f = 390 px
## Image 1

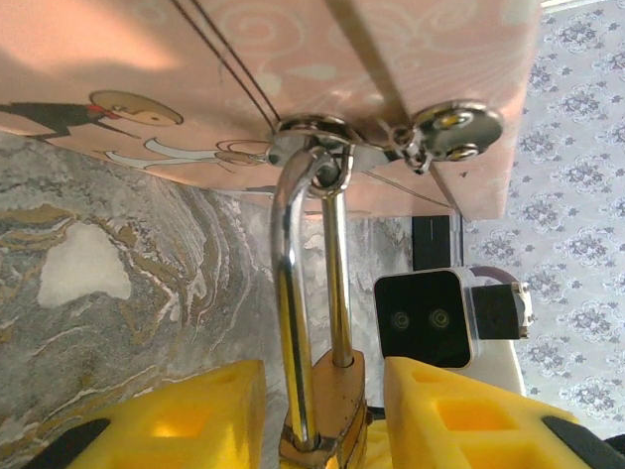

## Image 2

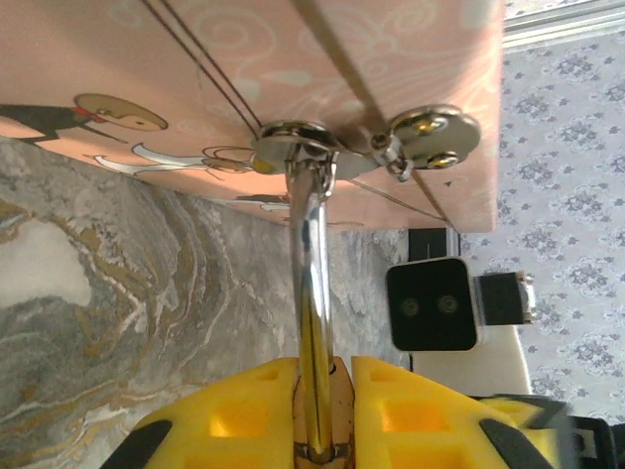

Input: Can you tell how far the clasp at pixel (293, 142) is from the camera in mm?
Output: 66
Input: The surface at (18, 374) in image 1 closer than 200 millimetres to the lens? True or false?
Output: true
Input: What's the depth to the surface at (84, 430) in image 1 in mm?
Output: 62
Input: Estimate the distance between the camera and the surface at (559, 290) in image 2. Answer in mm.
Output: 594
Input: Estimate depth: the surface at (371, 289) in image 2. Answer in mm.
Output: 296
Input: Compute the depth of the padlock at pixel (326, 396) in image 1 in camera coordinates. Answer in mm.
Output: 100
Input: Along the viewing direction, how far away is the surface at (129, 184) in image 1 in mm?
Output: 96
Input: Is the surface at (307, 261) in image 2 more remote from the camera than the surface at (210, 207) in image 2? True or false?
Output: false
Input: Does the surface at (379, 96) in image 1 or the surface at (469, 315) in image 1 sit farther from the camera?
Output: surface at (469, 315) in image 1
